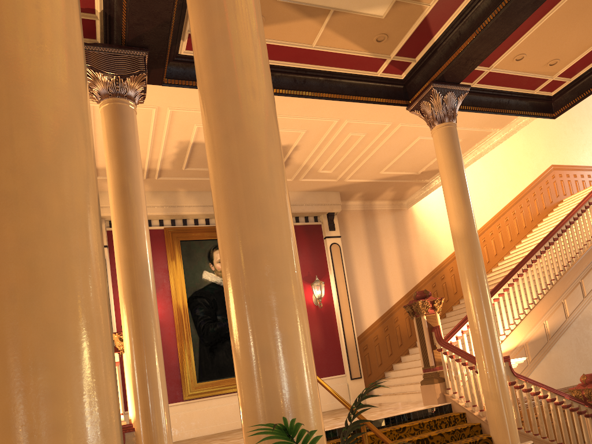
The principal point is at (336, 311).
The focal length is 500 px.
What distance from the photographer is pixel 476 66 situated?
6648 mm

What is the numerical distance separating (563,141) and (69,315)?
17.4 m

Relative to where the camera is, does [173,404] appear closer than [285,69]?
No

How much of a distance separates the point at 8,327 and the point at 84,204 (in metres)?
0.33

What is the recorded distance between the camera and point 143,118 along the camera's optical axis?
7258 mm

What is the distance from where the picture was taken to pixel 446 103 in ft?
22.9

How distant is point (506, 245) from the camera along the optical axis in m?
14.0

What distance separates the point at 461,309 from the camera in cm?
1214

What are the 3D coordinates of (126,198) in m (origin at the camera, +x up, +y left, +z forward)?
(1.14, 2.12, 5.06)

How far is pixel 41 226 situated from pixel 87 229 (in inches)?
4.1

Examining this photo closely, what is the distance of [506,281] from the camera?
8.64m

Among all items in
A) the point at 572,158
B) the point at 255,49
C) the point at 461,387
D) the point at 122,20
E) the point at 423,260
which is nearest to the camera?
the point at 255,49

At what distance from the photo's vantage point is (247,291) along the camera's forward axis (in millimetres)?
2101

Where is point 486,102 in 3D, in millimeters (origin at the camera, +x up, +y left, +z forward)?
(3319, -2344, 7961)

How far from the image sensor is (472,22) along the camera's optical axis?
19.8ft

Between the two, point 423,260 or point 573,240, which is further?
point 423,260

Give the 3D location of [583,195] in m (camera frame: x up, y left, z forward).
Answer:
(3.25, -6.86, 14.02)

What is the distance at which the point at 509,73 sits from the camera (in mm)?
7467

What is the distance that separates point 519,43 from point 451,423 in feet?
17.2

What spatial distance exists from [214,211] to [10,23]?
46.4 inches

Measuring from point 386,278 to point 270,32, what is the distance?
7.16m

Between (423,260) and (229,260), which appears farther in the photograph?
(423,260)

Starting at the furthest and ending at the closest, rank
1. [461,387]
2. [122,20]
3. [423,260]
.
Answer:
[423,260], [461,387], [122,20]
